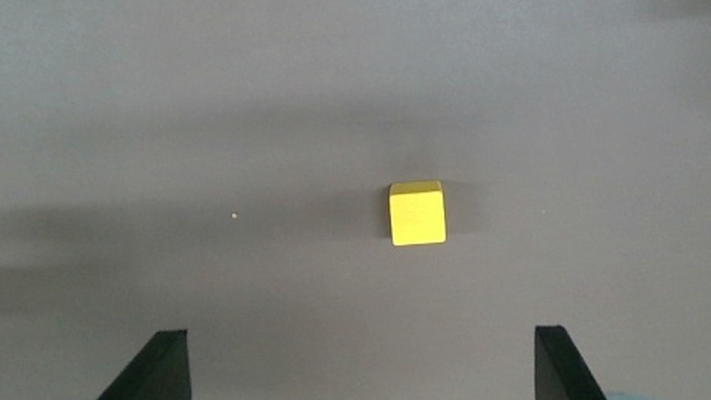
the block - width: 0.05 m
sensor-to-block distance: 0.55 m
